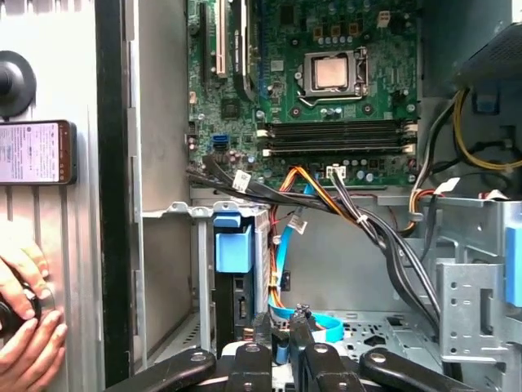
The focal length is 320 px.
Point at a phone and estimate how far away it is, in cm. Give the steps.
Position in the image: (37, 152)
Opposite edges: (38, 121), (38, 184)
Size in pixels = 184 - 121 = 63 px
Real size: about 7.9 cm
Distance from the camera = focal length * real size / size in pixels = 320 * 7.9 / 63 = 40.1 cm
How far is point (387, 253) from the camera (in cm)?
26.5
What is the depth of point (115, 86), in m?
0.206
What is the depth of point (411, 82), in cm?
33.0
